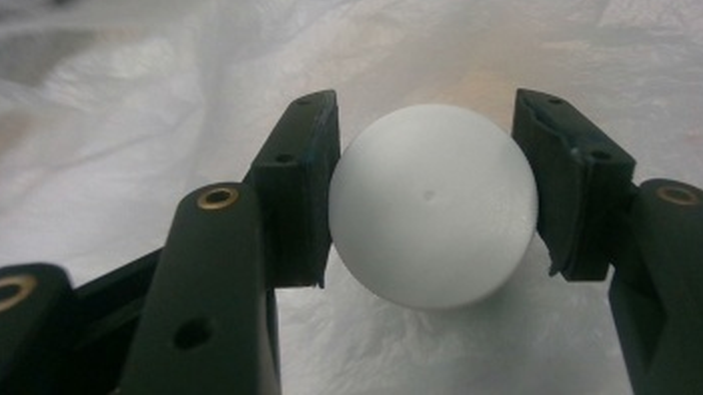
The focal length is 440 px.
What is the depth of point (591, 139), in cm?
8.6
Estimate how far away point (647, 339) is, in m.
0.068
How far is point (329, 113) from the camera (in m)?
0.104
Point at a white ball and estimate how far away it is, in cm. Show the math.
Pixel: (433, 195)
Edge pixels: (331, 206), (535, 206)
Size in the image = 535 − 331 = 204 px
Real size ≈ 4.4 cm
Distance = focal length × real size ÷ size in the image = 440 × 4.4 ÷ 204 = 9.5 cm
